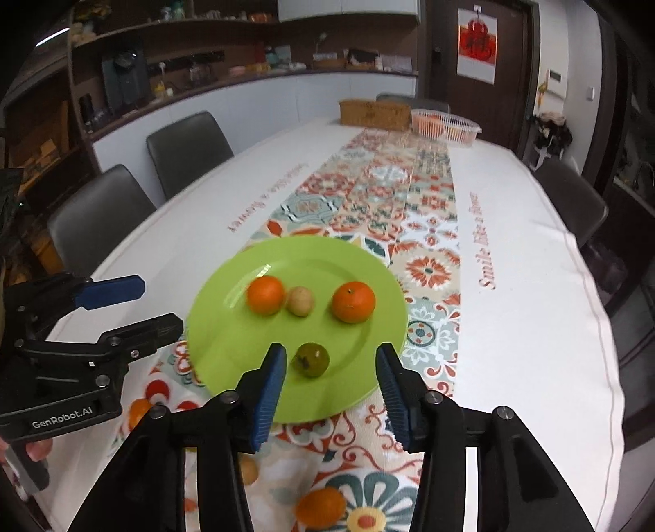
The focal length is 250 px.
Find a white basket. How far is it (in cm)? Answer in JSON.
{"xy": [433, 124], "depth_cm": 68.7}
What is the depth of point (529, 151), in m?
1.365
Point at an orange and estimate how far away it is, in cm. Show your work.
Position in the image: (353, 300)
Edge pixels: (332, 302), (375, 302)
Apparent size = 375 - 332 = 43 px
True size ≈ 4.0 cm
Distance = focal length × true size / apparent size = 250 × 4.0 / 43 = 23.3 cm
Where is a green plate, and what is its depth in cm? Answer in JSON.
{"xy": [230, 340], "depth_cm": 23.2}
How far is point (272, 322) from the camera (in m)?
0.250
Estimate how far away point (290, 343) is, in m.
0.232
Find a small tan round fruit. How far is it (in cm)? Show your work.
Position in the image: (301, 298)
Edge pixels: (298, 316), (303, 286)
Apparent size = √((303 - 298)² + (316 - 286)²) = 30 px
True size ≈ 3.0 cm
Distance = focal length × true size / apparent size = 250 × 3.0 / 30 = 25.0 cm
